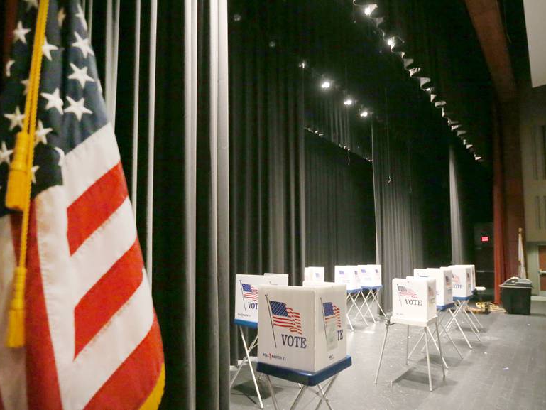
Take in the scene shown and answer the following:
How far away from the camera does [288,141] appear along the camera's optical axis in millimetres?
6131

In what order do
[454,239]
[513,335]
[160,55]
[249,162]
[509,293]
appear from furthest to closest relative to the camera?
1. [454,239]
2. [509,293]
3. [513,335]
4. [249,162]
5. [160,55]

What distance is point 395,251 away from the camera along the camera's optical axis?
10.8 metres

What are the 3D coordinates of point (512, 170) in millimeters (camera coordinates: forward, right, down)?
(12013, 7280, -1055)

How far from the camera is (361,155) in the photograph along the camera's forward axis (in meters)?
10.2

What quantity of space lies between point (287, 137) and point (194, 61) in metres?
4.16

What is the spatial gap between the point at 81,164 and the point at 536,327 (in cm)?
878

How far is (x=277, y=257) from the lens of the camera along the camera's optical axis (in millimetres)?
5976

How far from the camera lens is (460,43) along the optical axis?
7.43m

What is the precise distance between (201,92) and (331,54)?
13.7 feet

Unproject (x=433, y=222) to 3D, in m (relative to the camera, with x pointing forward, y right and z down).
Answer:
(15.36, 6.21, 0.66)

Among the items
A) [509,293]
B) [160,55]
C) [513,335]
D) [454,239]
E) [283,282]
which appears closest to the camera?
[160,55]

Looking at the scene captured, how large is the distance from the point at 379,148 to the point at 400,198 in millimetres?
1939

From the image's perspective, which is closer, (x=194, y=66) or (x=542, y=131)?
(x=194, y=66)

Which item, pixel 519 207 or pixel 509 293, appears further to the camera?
pixel 519 207

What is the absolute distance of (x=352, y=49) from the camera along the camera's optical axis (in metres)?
6.09

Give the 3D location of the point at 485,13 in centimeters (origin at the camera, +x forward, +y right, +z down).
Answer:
(684, 366, -330)

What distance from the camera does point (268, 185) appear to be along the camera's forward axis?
588 centimetres

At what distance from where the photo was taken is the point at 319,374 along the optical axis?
7.04 feet

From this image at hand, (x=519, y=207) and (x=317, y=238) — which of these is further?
(x=519, y=207)

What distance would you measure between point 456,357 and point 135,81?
5364mm

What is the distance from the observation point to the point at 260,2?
5.41m

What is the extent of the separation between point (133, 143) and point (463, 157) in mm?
13321
